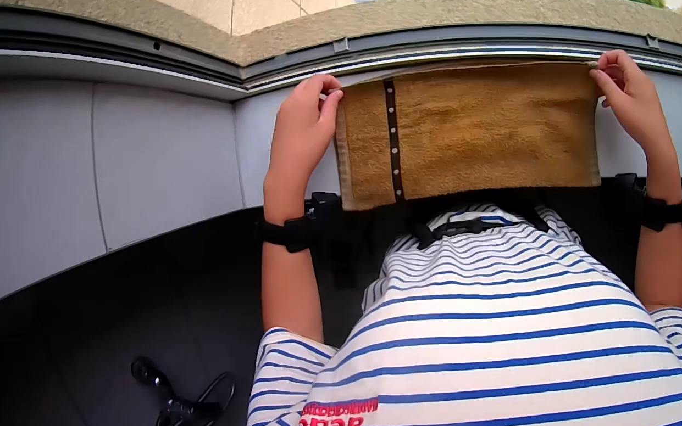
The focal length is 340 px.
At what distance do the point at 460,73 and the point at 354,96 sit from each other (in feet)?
0.442

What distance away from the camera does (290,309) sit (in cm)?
37.0

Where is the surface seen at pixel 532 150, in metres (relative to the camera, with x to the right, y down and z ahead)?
(0.226, -0.080, 0.355)

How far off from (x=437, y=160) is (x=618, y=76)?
25.2 cm

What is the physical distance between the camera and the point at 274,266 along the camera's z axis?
1.221 ft

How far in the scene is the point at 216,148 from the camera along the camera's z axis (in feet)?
1.423

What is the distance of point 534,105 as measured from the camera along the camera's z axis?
34.6 cm

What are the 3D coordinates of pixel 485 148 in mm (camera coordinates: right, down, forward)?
(167, -80, 368)

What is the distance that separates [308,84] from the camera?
364mm

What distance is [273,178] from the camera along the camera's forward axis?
0.366 meters

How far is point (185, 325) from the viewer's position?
735 mm

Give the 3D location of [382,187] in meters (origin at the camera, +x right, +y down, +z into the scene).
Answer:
(0.051, -0.032, 0.419)

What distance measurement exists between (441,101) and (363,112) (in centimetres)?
9.9

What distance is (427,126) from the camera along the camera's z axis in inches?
15.53

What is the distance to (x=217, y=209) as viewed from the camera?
43.5cm

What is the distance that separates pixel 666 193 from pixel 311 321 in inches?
17.09

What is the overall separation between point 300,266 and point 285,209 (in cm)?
6.5
